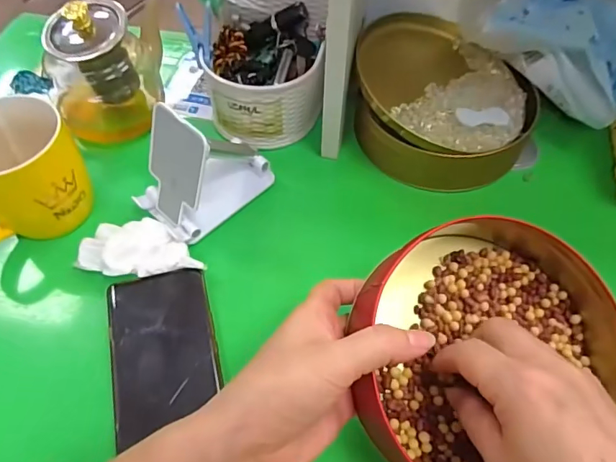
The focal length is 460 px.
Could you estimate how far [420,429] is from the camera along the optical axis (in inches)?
10.51

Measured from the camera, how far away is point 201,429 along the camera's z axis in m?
0.215

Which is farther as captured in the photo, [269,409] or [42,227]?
[42,227]

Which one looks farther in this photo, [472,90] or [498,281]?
[472,90]

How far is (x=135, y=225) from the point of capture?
1.270ft

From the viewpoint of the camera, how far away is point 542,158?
0.462 m

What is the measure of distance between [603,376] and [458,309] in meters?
0.104

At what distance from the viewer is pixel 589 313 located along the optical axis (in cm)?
30.7

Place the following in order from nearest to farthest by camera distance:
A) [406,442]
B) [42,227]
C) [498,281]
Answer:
[406,442]
[498,281]
[42,227]

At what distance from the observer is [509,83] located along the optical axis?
1.513ft

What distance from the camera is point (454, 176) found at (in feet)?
1.510

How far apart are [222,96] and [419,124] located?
6.99 inches

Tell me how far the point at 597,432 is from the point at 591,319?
129 millimetres

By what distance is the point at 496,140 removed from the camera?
1.377 feet

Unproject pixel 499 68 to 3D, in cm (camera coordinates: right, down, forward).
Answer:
(19.1, -16.1, 47.5)

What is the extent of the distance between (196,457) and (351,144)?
1.089 ft

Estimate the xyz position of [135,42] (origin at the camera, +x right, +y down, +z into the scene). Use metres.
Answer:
(-0.166, -0.179, 0.451)

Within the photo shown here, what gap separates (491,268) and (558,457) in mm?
141

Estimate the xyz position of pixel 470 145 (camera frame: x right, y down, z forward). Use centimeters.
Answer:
(14.2, -7.3, 41.3)

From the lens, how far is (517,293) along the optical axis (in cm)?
31.1

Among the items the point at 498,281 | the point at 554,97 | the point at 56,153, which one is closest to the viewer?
the point at 498,281

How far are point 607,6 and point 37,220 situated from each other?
0.523 meters
